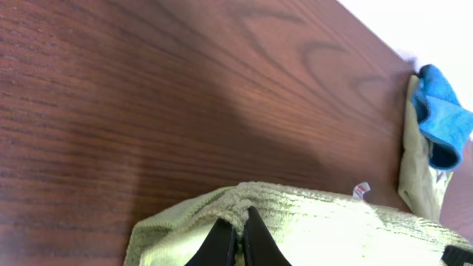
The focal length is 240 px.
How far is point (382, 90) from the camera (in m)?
0.373
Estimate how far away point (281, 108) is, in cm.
22.9
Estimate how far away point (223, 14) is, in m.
0.197
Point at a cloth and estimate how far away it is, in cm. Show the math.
Location: (444, 119)
Endpoints: (431, 65), (457, 165)
Size in pixels = sqrt((457 - 431)^2 + (165 - 65)^2) = 103 px
True size ≈ 17.9 cm
Depth = focal length * true size / size in pixels = 240 * 17.9 / 103 = 41.7 cm
